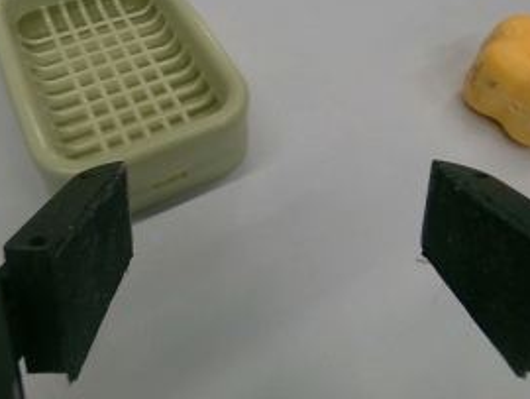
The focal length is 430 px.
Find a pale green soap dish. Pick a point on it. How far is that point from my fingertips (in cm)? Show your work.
Where the fingertips would meet: at (270, 191), depth ≈ 11.4 cm
Pale green soap dish: at (128, 91), depth ≈ 18.3 cm
Ahead = object depth - fingertip depth = 18.3 - 11.4 = 6.9 cm
Right of the fingertips ≈ -5.5 cm
Down from the fingertips ≈ -3.8 cm
Straight-line distance = √(ahead² + right² + down²) = √(6.9² + (-5.5)² + (-3.8)²) = 9.6 cm
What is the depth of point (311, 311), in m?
0.15
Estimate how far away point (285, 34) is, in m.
0.24
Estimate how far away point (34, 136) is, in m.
0.15
